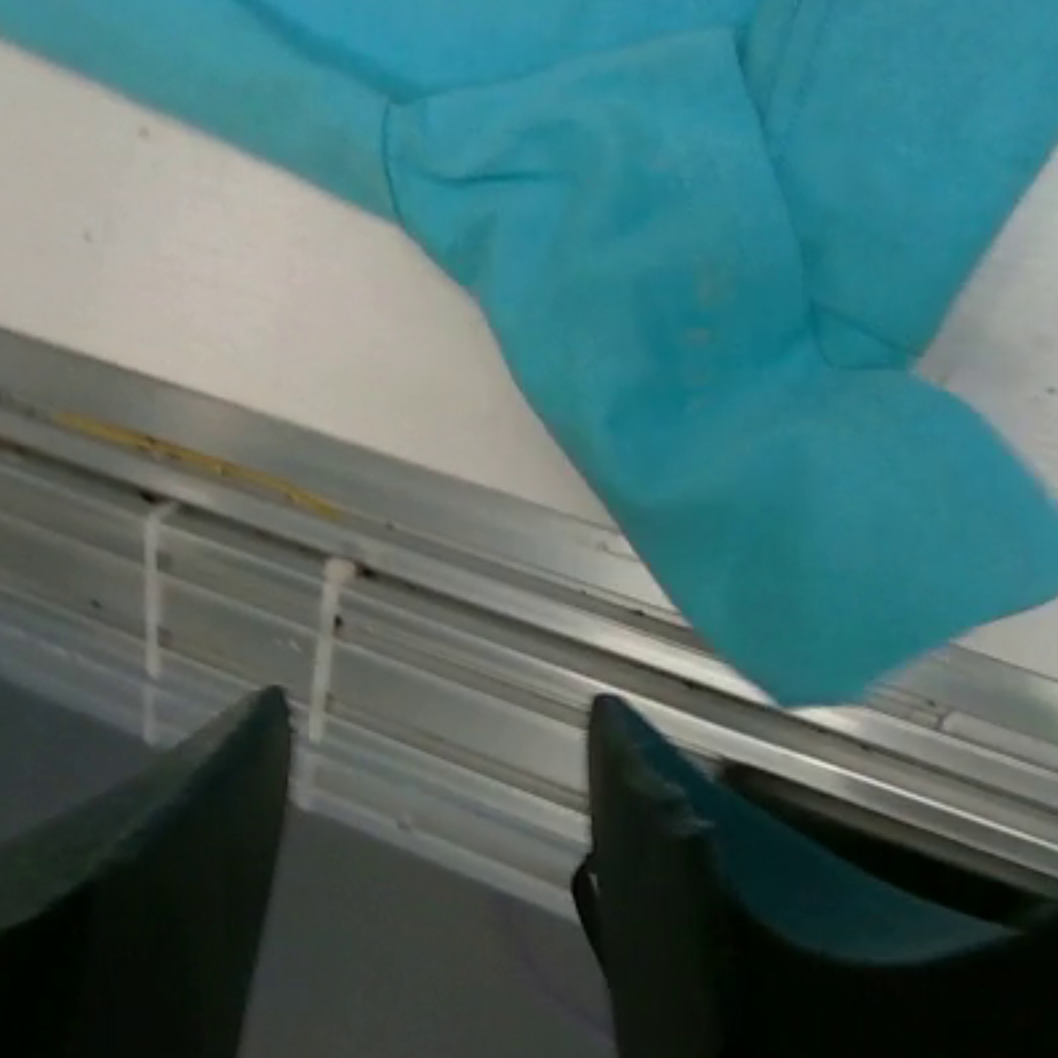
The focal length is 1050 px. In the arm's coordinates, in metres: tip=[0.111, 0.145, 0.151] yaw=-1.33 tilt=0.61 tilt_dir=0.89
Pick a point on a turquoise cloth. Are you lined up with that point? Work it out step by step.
Turquoise cloth: at (712, 171)
Spot straight below the gripper: (647, 488)
Error right in the image: about 0.006 m
Error up in the image: about 0.071 m
Image right, in the arm's axes = (cos(yaw), sin(yaw)) = (cos(-1.33), sin(-1.33)) = (0.238, -0.971)
Image up, in the arm's axes = (-sin(yaw), cos(yaw)) = (0.971, 0.238)
Move = error right * image right + error up * image up = 0.006 * (0.238, -0.971) + 0.071 * (0.971, 0.238) = (0.070, 0.011) m
New position = tip + move = (0.111, 0.145) + (0.070, 0.011) = (0.181, 0.156) m
Length of the move = sqrt(0.070^2 + 0.011^2) = 0.071 m
Lined up (within 0.02 m)? 0.071 >= 0.02, so no
